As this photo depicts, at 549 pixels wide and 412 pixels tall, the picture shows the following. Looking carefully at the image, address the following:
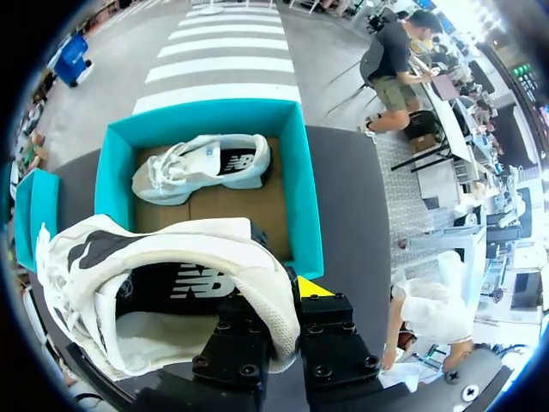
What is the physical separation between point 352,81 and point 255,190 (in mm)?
2045

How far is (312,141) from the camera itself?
0.440m

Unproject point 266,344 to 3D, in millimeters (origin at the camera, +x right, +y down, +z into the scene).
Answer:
(-9, 56, 60)

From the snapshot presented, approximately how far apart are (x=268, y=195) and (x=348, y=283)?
0.302 m

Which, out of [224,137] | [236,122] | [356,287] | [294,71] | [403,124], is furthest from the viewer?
[294,71]

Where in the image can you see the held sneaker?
(171, 249)

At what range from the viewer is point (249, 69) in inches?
49.21

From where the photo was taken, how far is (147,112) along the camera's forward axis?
203mm

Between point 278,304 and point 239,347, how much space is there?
1.02 inches

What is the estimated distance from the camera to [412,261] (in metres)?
1.469

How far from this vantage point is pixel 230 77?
119.7cm

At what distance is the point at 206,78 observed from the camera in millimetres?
1139

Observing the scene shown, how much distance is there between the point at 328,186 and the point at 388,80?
46.56 inches

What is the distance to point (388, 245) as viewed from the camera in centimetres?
47.6

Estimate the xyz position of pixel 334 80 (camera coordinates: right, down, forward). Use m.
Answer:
(0.511, -1.386, 1.499)

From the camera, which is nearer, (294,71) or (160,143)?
(160,143)

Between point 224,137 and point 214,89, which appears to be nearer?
point 224,137

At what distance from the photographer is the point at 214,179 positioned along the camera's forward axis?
0.264 metres
